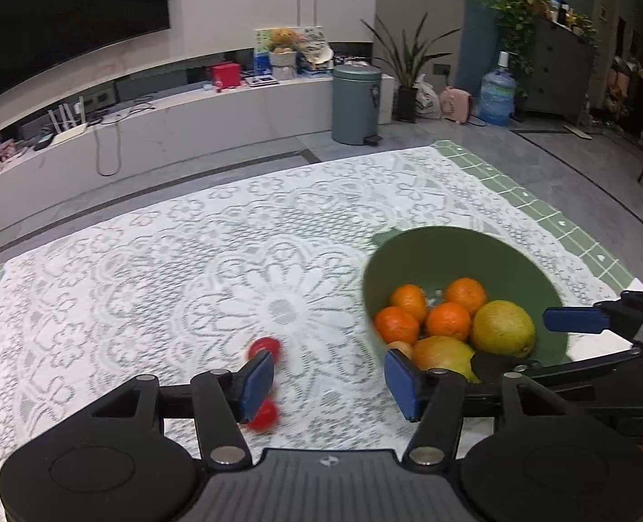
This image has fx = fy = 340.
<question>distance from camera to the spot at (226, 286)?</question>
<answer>That's 38.6 cm.</answer>
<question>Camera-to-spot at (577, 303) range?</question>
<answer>I'd say 36.0 cm.</answer>
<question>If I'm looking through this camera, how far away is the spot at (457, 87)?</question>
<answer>Approximately 220.4 cm.</answer>
